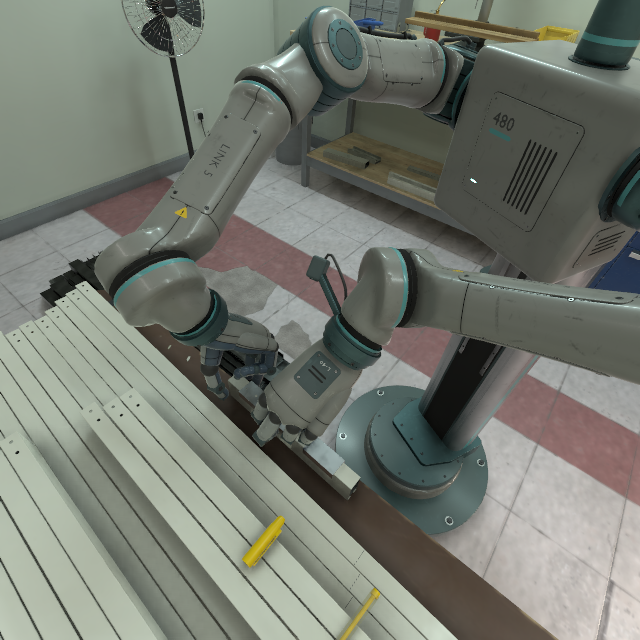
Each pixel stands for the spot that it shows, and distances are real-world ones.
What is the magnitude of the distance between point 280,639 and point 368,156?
2.56m

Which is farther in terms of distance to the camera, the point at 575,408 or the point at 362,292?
the point at 575,408

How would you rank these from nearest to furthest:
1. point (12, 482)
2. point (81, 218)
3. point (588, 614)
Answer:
point (12, 482) → point (588, 614) → point (81, 218)

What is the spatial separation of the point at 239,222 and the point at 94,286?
93.3cm

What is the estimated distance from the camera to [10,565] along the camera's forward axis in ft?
1.08

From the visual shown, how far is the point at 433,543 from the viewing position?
0.43 m

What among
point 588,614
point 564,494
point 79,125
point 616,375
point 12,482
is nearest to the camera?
point 616,375

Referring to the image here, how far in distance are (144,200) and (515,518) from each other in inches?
102.89

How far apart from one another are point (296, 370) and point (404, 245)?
2006 millimetres

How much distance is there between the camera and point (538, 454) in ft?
4.54

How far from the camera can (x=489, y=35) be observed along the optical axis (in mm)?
1623

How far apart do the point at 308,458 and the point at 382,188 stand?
210.0 centimetres

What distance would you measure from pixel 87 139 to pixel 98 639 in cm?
258.8

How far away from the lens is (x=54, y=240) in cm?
210.5

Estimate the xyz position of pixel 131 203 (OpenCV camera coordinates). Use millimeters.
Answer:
(-1226, -758, 2410)

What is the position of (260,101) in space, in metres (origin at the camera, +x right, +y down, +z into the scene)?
(-0.061, -0.223, 0.378)

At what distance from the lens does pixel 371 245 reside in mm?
2233

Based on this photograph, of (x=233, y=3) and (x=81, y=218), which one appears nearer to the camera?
(x=81, y=218)

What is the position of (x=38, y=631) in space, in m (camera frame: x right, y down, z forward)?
(-0.231, 0.255, 0.304)

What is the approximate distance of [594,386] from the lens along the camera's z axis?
63.38 inches

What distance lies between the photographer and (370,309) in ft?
1.14

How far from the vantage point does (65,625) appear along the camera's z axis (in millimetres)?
305
